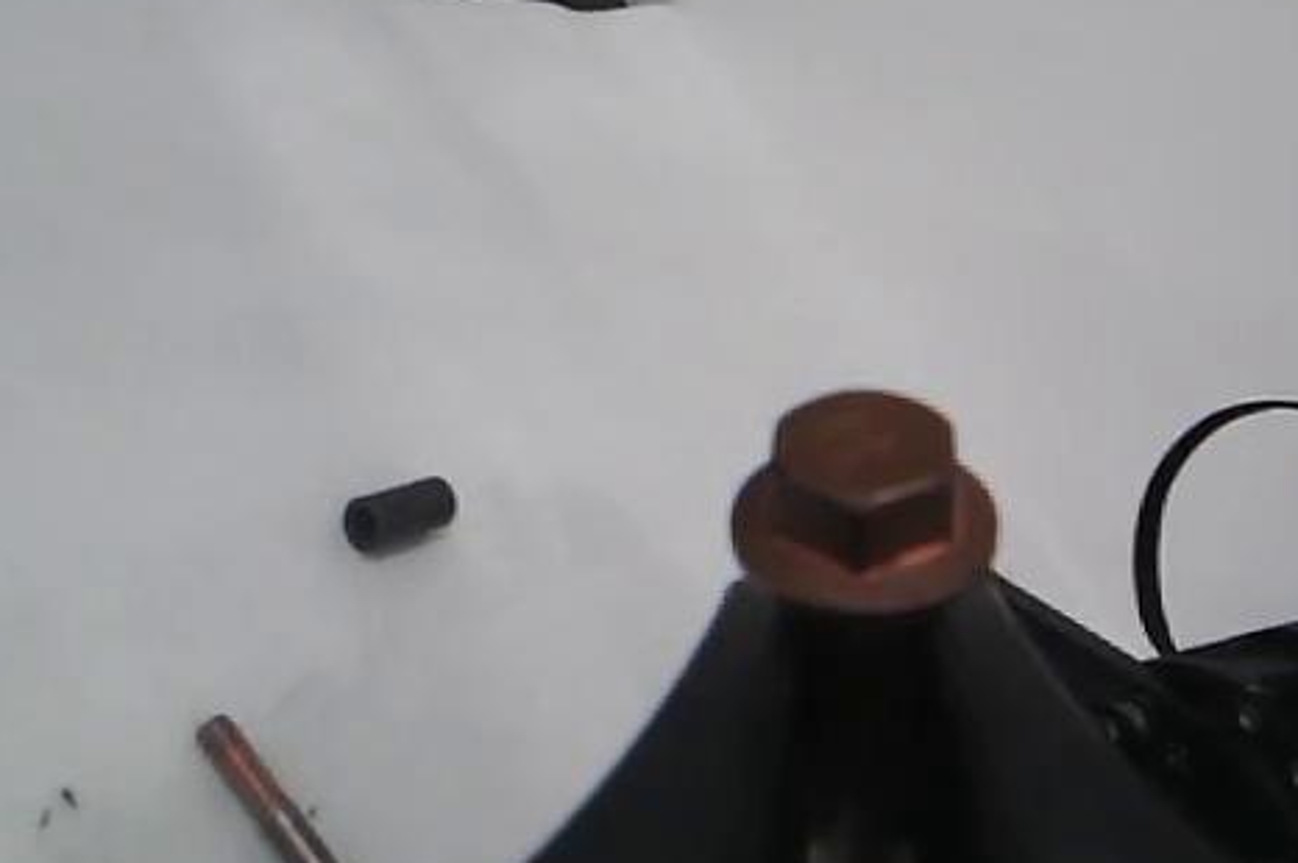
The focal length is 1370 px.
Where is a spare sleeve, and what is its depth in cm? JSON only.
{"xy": [399, 516], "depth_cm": 43.4}
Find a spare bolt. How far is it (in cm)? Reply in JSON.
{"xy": [296, 839], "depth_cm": 34.8}
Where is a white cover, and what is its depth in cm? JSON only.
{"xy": [1118, 115], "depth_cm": 74.9}
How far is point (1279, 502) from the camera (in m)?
0.739
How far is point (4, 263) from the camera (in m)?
0.403
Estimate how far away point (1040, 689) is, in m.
0.094
